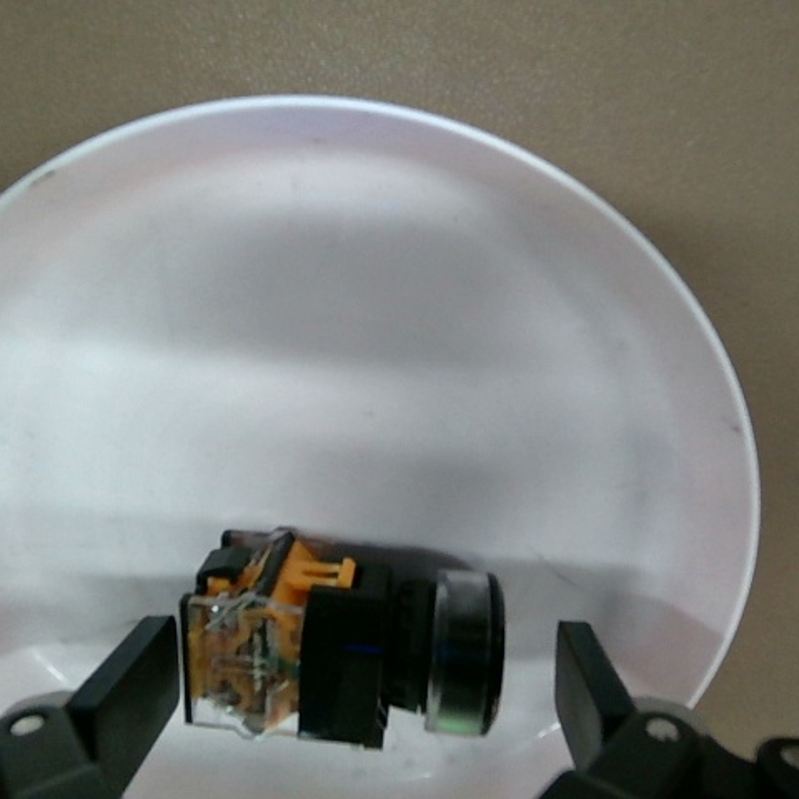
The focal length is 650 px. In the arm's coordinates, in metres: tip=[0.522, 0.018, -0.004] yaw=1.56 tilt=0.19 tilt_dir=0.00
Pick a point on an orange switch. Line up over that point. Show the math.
Orange switch: at (337, 658)
Spot straight below the gripper: (372, 636)
Error right in the image ~ -0.005 m
Error up in the image ~ 0.016 m (measured in the arm's xy plane; from this camera angle, the point appears below the landing spot)
Image right, in the arm's axes = (cos(yaw), sin(yaw)) = (cos(1.56), sin(1.56)) = (0.011, 1.000)
Image up, in the arm's axes = (-sin(yaw), cos(yaw)) = (-1.000, 0.011)
Move = error right * image right + error up * image up = -0.005 * (0.011, 1.000) + 0.016 * (-1.000, 0.011) = (-0.016, -0.005) m
New position = tip + move = (0.522, 0.018) + (-0.016, -0.005) = (0.506, 0.013) m
Distance to move = sqrt((-0.016)**2 + (-0.005)**2) = 0.017 m
Lined up before moving (within 0.02 m)? 0.017 < 0.02, so yes
